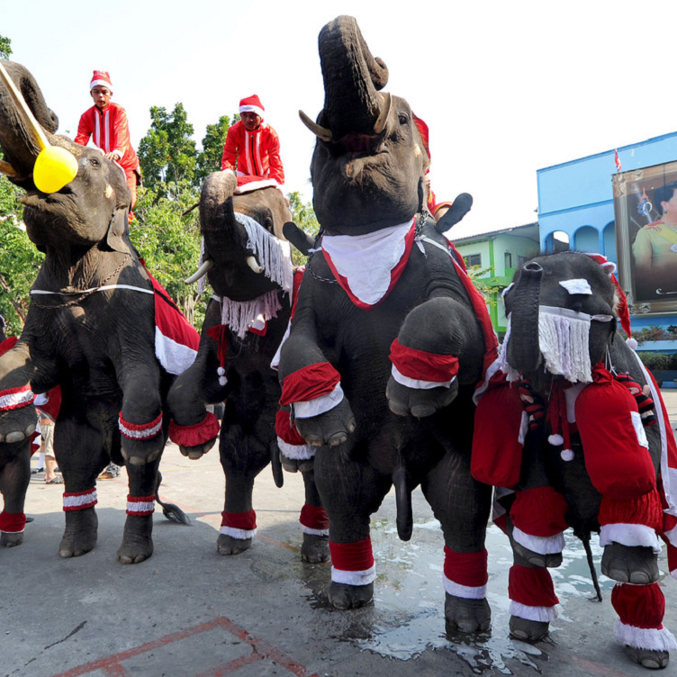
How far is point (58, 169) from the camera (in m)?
3.129
